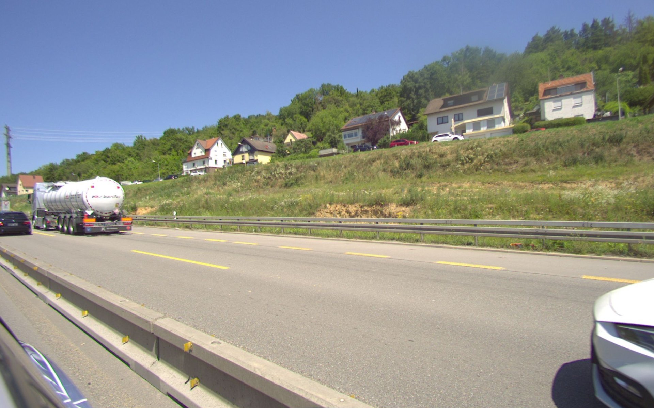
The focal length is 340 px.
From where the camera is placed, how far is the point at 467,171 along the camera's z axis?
115ft

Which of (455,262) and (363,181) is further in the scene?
(363,181)

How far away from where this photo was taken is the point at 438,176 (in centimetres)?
3605

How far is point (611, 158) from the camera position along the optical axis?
28.8 metres

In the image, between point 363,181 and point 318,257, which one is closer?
point 318,257

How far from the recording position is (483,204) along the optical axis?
16403 millimetres

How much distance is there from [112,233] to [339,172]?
30925 mm

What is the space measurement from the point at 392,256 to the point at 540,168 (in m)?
28.9

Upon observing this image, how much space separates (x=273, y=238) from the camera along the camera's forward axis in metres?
16.6

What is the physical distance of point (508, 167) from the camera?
33.4 m

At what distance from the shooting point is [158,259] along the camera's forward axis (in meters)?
10.0

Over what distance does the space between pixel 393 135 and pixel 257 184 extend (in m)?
31.5

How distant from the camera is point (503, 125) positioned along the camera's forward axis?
2209 inches

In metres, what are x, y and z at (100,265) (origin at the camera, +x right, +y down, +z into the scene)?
(-5.92, 1.62, 9.08)

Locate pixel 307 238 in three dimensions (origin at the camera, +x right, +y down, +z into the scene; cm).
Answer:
(-67, 160, 1586)

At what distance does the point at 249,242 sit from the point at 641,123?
3744 centimetres

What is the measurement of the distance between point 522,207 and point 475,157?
22.2 m

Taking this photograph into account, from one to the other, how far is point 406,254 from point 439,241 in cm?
295

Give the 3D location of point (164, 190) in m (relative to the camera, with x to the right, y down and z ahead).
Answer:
(-31.04, -2.45, 66.84)

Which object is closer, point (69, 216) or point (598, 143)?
point (69, 216)

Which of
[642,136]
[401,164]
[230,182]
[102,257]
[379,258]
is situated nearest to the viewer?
[379,258]

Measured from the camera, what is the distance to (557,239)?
393 inches

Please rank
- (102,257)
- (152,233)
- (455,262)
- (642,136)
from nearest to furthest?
(455,262), (102,257), (152,233), (642,136)
